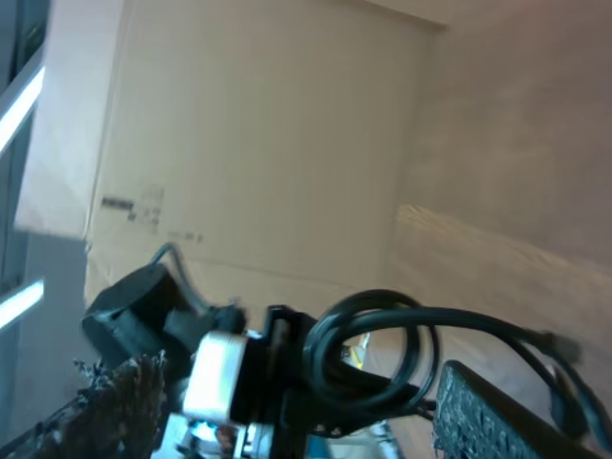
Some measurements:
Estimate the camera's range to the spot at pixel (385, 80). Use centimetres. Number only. 94.2
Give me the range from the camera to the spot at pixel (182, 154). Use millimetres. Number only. 909
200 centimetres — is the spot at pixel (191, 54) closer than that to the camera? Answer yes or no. Yes.
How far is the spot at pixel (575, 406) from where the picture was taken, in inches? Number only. 15.5
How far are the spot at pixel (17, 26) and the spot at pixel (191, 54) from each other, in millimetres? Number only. 2828
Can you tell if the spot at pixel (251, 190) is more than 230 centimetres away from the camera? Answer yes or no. No.
